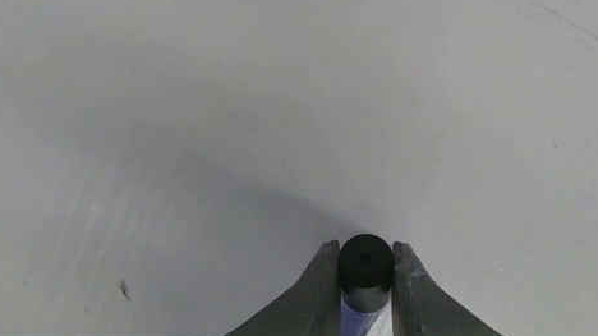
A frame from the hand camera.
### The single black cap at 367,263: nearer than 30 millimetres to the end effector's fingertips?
Yes

